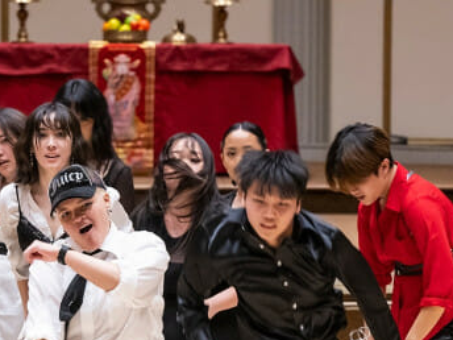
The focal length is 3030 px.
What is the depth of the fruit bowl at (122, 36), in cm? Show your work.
Edges: (102, 35), (147, 37)
Actual span ≈ 24.6 cm
Span in the image = √((147 - 102)² + (37 - 35)²) = 45 px
Depth = focal length · actual span / span in the image = 3030 · 24.6 / 45 = 1656.4 cm
